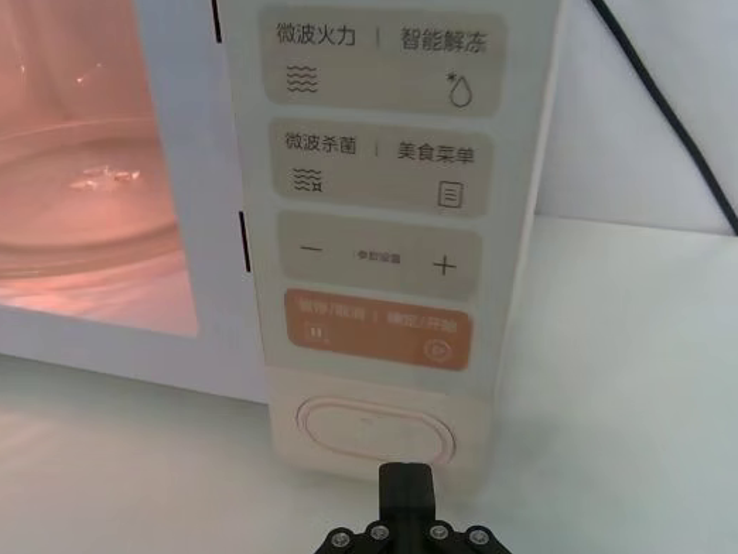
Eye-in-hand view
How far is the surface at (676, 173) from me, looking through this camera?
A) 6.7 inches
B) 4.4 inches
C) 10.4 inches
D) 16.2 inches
D) 16.2 inches
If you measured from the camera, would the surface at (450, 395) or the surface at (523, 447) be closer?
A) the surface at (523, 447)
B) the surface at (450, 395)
B) the surface at (450, 395)
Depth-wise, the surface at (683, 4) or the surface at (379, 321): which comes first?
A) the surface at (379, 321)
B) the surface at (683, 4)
A) the surface at (379, 321)
